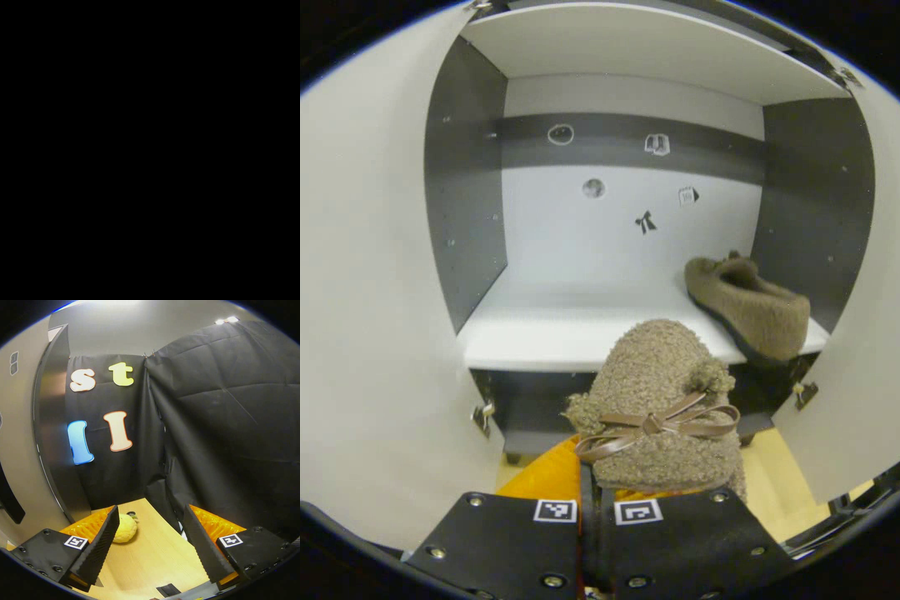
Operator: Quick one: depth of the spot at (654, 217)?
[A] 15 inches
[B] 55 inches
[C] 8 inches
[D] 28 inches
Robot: [A] 15 inches
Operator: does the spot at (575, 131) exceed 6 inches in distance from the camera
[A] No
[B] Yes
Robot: [B] Yes
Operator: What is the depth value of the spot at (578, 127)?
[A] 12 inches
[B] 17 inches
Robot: [A] 12 inches
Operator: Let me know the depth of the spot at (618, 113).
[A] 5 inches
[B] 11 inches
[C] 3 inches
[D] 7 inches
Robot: [B] 11 inches
